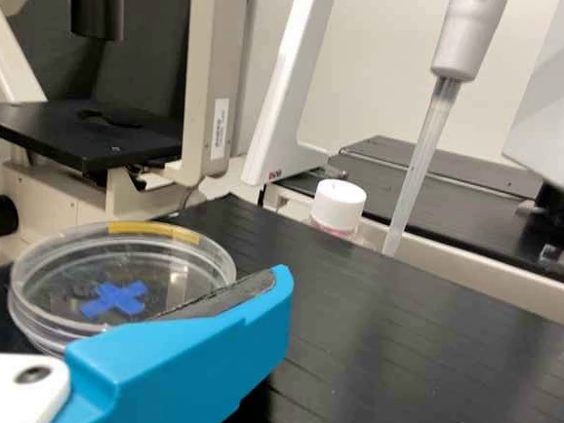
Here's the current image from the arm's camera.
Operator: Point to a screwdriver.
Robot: This image doesn't seem to have a screwdriver in it.
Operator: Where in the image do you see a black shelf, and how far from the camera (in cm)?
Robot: (x=392, y=345), 22cm
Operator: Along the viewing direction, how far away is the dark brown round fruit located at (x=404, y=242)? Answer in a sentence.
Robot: No dark brown round fruit in view, so I can't say.
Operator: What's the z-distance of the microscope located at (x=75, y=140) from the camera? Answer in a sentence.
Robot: Its depth is about 38cm.
